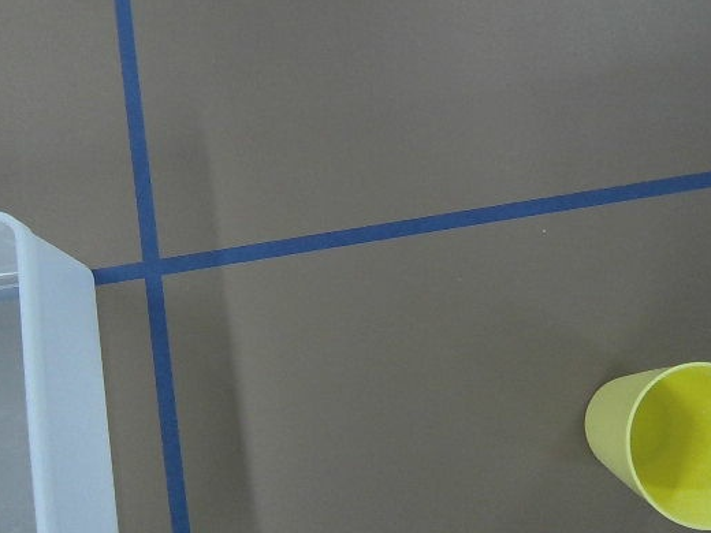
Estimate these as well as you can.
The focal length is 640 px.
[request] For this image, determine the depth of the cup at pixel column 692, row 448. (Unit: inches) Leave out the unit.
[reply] 14.6
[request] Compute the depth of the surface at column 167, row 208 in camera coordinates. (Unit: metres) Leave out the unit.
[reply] 0.409
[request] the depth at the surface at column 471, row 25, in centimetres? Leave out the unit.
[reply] 43.4
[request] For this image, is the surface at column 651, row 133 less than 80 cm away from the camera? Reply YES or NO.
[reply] YES.
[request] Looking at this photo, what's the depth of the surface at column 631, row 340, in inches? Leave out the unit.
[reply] 16.1
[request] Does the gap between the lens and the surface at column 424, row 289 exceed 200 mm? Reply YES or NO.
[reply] YES.
